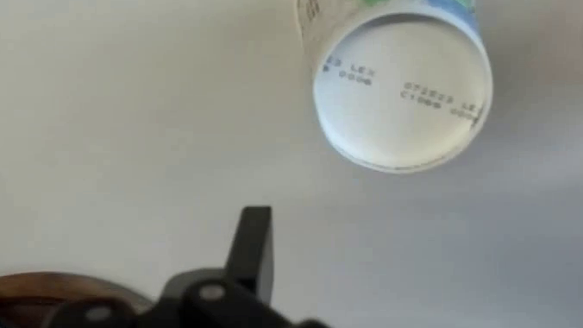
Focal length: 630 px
- Say the depth of the point @ (401, 94).
- 209 millimetres
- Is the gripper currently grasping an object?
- No, the gripper is not holding anything.
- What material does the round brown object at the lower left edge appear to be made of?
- It appears to be made of wood.
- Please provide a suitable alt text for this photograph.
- A black robotic gripper is seen near a cylindrical container with printed codes on its pale end, against a plain light surface.
- What is the true 3D distance from the surface at (368, 286) to the point @ (401, 94)?
- 207 millimetres
